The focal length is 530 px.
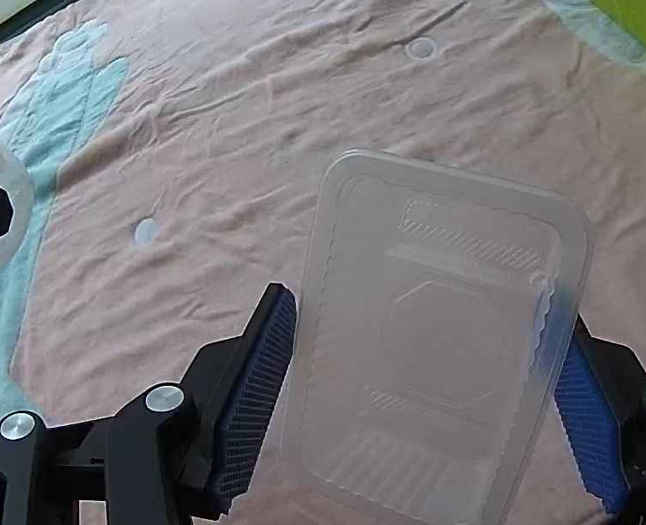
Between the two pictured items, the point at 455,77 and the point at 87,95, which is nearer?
the point at 455,77

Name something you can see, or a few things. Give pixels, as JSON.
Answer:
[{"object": "clear rectangular plastic tray", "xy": [438, 376]}]

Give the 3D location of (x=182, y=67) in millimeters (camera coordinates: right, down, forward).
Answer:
(-129, -165, 429)

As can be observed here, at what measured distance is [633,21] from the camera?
28.9 centimetres

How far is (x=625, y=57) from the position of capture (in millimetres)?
295

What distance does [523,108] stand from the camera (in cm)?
29.8

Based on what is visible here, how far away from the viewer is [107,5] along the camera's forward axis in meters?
0.55

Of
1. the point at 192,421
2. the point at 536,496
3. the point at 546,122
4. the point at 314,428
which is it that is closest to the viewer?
the point at 192,421

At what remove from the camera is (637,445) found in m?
0.07

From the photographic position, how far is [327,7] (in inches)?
16.31

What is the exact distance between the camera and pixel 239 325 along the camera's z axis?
11.16 inches

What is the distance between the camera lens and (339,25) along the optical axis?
0.39m

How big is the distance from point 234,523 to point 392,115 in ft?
0.84

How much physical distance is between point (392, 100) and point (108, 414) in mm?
266

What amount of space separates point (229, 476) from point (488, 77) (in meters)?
0.31

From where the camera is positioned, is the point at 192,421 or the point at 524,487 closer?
the point at 192,421

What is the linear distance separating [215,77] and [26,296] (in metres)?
0.23

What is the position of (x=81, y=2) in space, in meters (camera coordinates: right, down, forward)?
(-0.336, -0.318, 0.583)
